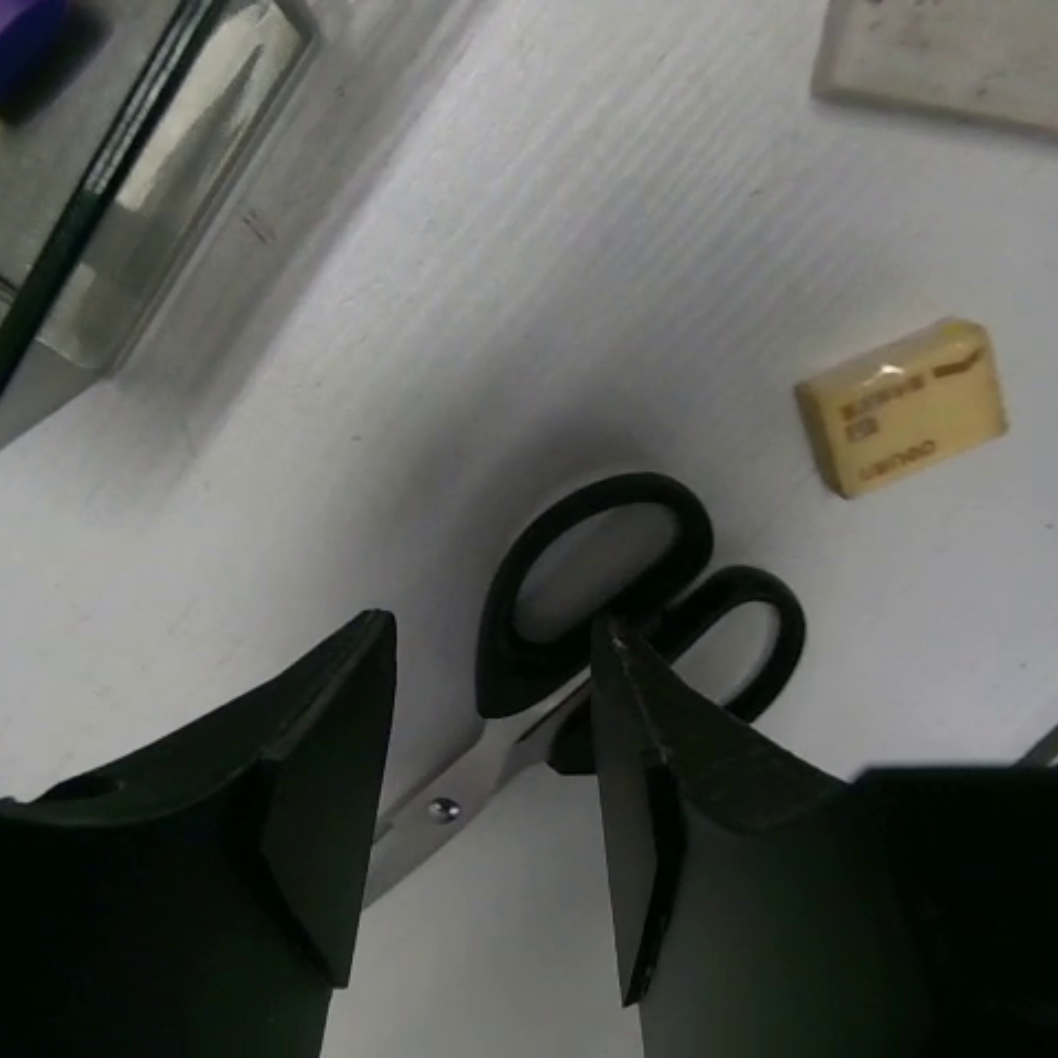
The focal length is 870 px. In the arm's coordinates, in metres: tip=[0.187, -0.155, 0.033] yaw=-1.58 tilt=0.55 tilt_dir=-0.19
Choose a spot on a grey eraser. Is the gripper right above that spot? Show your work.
Grey eraser: pixel (997, 56)
Where the gripper would land: (483, 587)
Error right in the picture ≈ 0.083 m
Error up in the picture ≈ 0.092 m
Picture right, in the arm's axes = (cos(yaw), sin(yaw)) = (cos(-1.58), sin(-1.58)) = (-0.009, -1.000)
Picture up, in the arm's axes = (-sin(yaw), cos(yaw)) = (1.000, -0.009)
Move = error right · picture right + error up · picture up = 0.083 · (-0.009, -1.000) + 0.092 · (1.000, -0.009) = (0.091, -0.084) m
Target = tip + move = (0.187, -0.155) + (0.091, -0.084) = (0.278, -0.239) m
Length of the move = √(0.091² + (-0.084)²) = 0.124 m
Lined up (within 0.02 m)? 0.124 ≥ 0.02, so no
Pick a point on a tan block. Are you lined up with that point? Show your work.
Tan block: pixel (902, 406)
Where the gripper would land: (483, 587)
Error right in the picture ≈ 0.076 m
Error up in the picture ≈ 0.036 m
Picture right, in the arm's axes = (cos(yaw), sin(yaw)) = (cos(-1.58), sin(-1.58)) = (-0.009, -1.000)
Picture up, in the arm's axes = (-sin(yaw), cos(yaw)) = (1.000, -0.009)
Move = error right · picture right + error up · picture up = 0.076 · (-0.009, -1.000) + 0.036 · (1.000, -0.009) = (0.035, -0.076) m
Target = tip + move = (0.187, -0.155) + (0.035, -0.076) = (0.222, -0.231) m
Length of the move = √(0.035² + (-0.076)²) = 0.084 m
Lined up (within 0.02 m)? 0.084 ≥ 0.02, so no
